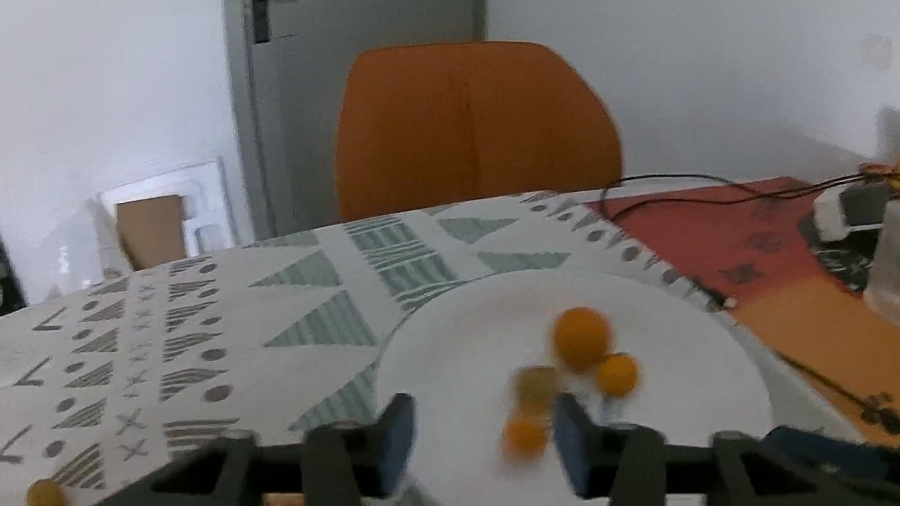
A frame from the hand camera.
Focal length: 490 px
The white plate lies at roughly 28.2 cm from the camera.
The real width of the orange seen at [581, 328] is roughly 3.5 cm.
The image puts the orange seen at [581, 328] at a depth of 27.6 cm.
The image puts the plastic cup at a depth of 33.9 cm.
